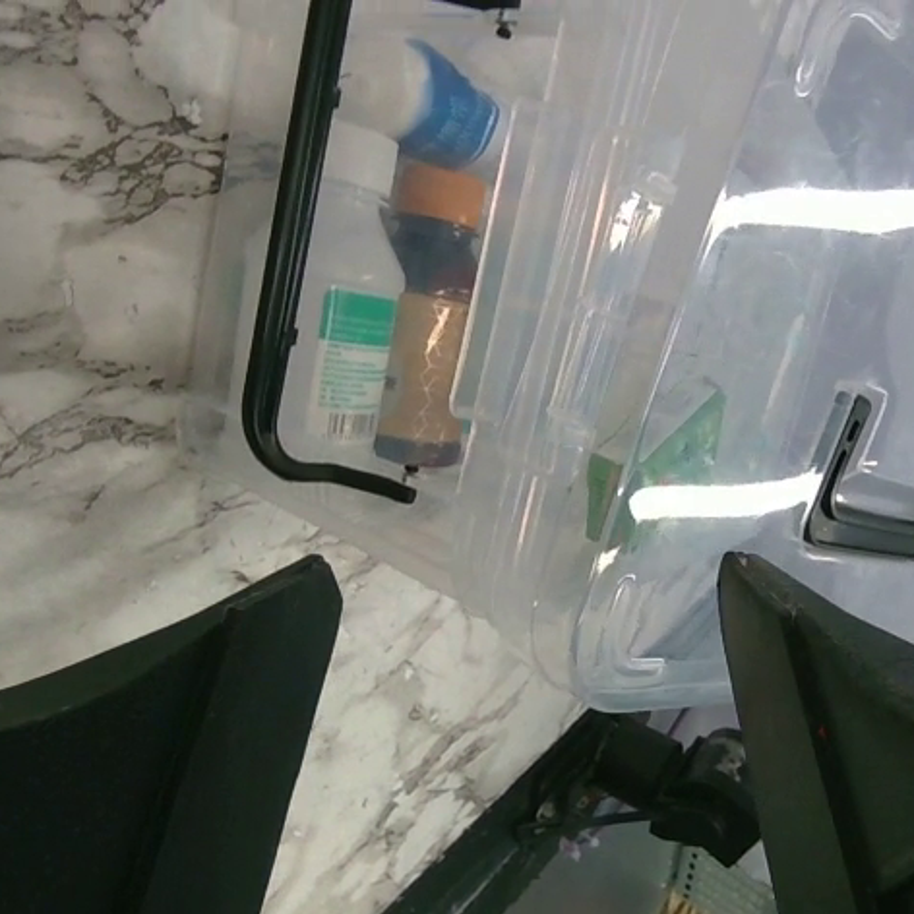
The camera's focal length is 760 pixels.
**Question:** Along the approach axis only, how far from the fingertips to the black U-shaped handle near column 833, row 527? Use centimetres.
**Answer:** 3.6 centimetres

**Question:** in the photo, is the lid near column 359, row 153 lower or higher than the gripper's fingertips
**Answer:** higher

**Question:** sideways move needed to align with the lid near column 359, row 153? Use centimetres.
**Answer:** 4.8 centimetres to the left

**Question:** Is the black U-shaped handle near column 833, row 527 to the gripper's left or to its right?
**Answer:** right

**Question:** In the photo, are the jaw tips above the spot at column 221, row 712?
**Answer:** yes

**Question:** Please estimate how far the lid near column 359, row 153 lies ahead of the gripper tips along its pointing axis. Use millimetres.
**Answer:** 120 millimetres

